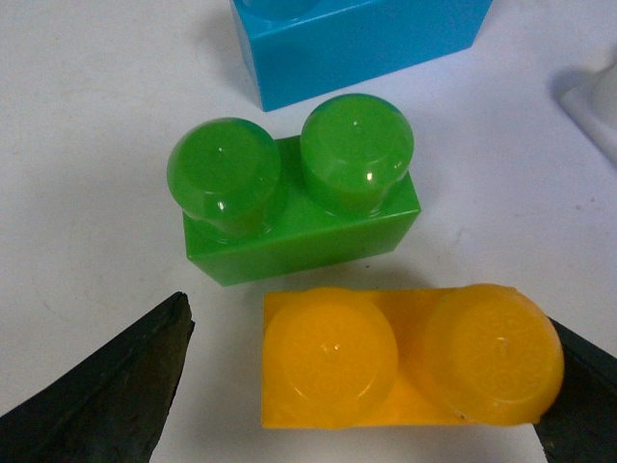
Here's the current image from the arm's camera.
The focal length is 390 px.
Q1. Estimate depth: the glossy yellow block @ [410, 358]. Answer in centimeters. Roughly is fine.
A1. Close to 8 centimeters.

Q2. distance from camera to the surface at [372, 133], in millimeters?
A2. Its depth is about 86 millimeters.

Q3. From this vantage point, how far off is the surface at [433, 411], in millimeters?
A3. Depth: 83 millimeters.

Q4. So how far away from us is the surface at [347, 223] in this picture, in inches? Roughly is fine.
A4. 4 inches, roughly.

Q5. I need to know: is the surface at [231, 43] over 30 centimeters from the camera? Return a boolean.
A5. false

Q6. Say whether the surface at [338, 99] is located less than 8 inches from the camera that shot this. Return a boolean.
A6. true

